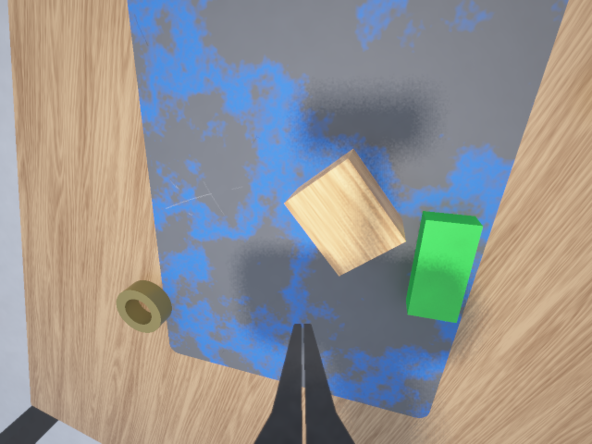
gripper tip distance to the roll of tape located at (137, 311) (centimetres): 29
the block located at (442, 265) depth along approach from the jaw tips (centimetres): 9
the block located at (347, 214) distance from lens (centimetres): 21
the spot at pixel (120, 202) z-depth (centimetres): 30
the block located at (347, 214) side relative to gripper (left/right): right
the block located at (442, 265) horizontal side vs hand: right
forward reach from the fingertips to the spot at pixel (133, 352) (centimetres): 15
